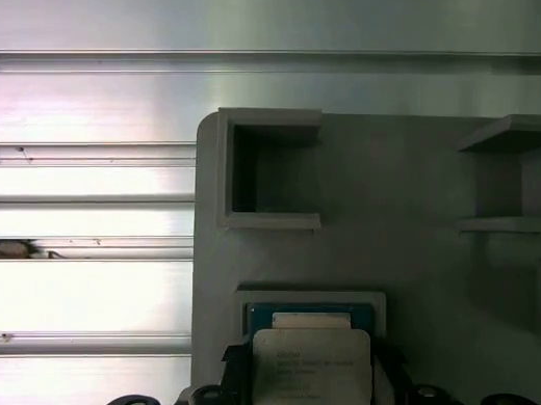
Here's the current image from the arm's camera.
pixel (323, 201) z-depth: 0.167m.
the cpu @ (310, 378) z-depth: 0.142m.
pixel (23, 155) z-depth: 0.180m.
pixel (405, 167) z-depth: 0.167m.
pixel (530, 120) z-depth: 0.130m.
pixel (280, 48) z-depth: 0.177m.
